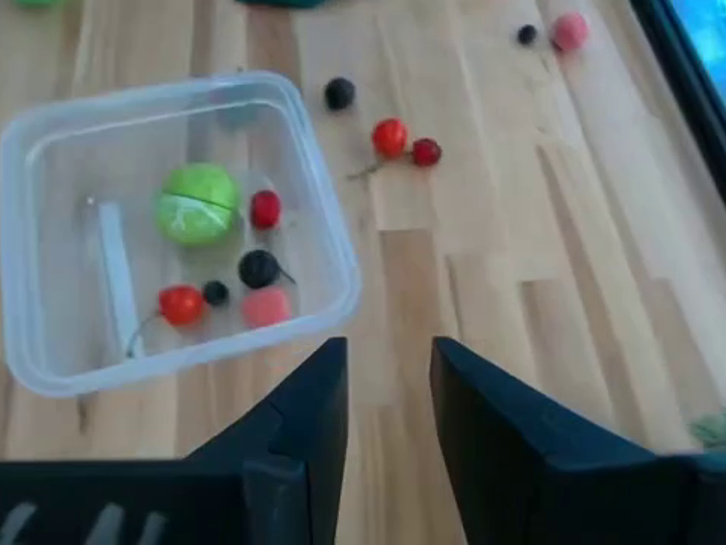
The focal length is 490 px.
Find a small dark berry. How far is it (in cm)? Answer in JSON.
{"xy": [527, 32], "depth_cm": 42.7}
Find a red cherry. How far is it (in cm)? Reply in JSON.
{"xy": [265, 203], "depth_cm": 31.7}
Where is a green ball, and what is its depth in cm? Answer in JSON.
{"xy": [197, 203], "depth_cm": 28.9}
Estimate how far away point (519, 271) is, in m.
0.338
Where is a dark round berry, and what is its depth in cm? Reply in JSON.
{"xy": [342, 91], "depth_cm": 36.6}
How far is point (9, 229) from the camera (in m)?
0.242
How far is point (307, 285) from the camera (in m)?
0.320
